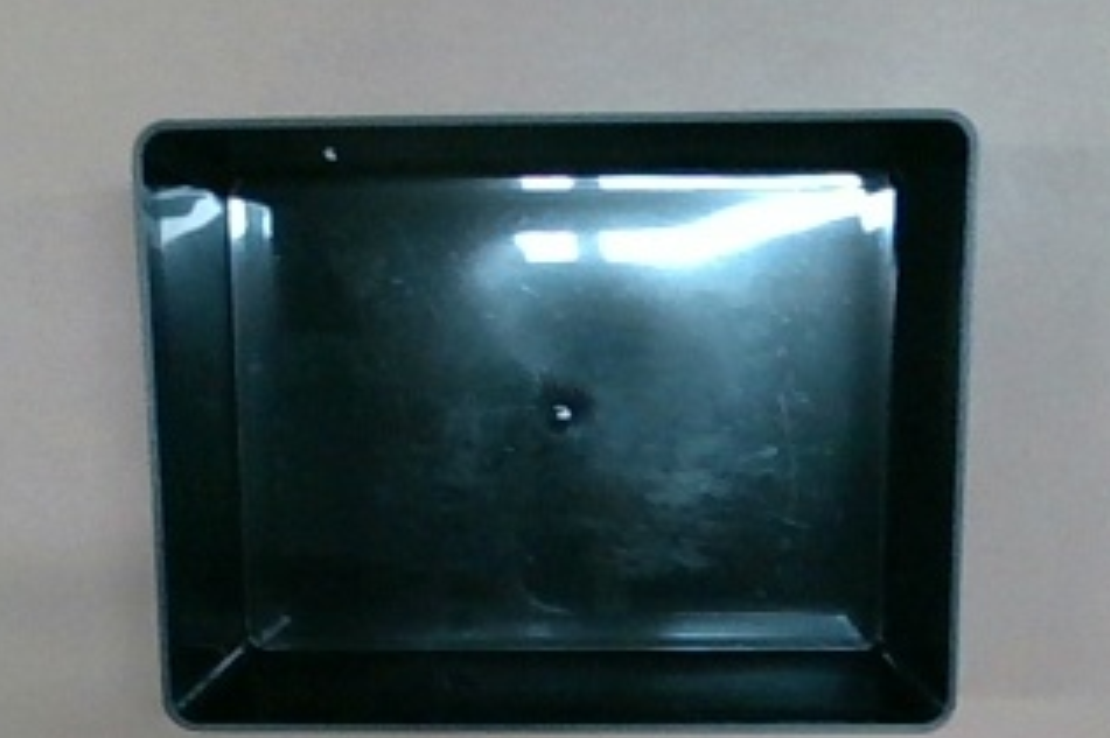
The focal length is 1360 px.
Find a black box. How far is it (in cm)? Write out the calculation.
Location: (211, 417)
Edge pixels: (152, 421), (957, 421)
Apparent span = 957 - 152 = 805 px
Physical span: about 33.4 cm
Depth = focal length * physical span / apparent span = 1360 * 33.4 / 805 = 56.4 cm
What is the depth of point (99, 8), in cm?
60.3
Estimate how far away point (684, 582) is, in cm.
63.4
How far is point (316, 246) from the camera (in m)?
0.614
